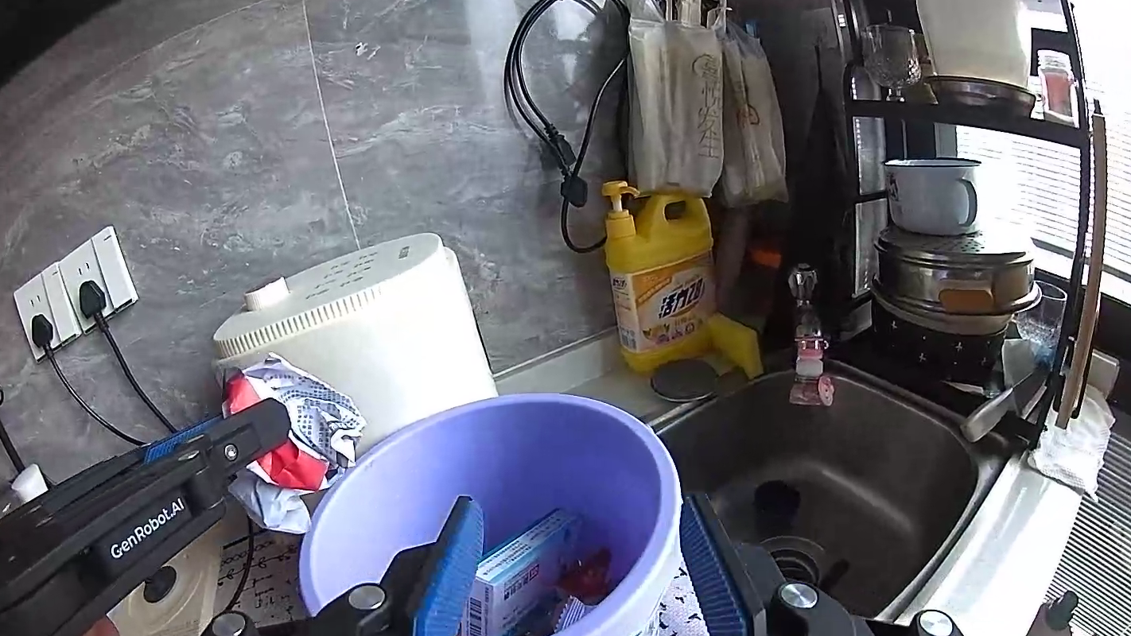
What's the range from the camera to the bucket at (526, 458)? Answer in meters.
0.319 m
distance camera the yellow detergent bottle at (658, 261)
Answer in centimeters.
55.6 cm
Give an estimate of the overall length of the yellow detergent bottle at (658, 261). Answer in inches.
8.2 in
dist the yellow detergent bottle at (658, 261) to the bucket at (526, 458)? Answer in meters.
0.330 m
